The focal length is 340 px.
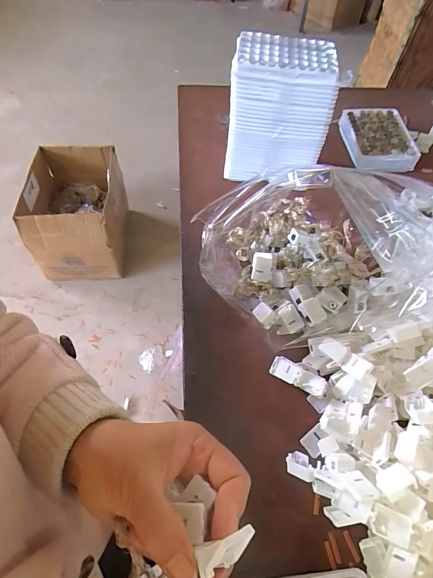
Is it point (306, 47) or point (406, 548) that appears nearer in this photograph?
point (406, 548)

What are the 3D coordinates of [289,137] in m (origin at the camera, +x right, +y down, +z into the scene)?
(0.099, -0.204, 0.456)

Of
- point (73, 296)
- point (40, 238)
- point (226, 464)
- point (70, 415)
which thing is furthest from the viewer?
point (73, 296)

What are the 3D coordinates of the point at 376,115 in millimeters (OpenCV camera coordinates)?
(275, -298, 581)

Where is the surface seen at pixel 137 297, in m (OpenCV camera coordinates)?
(-0.285, 0.031, 1.222)

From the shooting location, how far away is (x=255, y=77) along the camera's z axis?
1.340 ft

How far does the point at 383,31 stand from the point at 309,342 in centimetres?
138.3

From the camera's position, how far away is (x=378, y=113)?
0.584 m

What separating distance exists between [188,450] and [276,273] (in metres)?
0.221

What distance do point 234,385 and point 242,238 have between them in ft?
0.568

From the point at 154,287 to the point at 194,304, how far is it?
84.3 centimetres

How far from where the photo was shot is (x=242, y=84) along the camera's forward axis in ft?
1.345

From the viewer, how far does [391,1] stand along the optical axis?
1108 mm

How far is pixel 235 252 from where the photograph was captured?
42.0 centimetres

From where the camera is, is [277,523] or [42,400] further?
[277,523]

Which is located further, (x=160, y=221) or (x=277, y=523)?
(x=160, y=221)

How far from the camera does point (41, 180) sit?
4.234ft

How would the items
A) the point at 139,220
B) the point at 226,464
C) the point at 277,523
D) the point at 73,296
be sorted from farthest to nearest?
the point at 139,220 → the point at 73,296 → the point at 277,523 → the point at 226,464

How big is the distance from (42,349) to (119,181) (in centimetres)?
109.1

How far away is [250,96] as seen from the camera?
0.422 m

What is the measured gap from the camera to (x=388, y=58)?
123.1 centimetres

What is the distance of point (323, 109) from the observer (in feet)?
1.368

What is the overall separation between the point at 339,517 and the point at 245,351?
6.49 inches
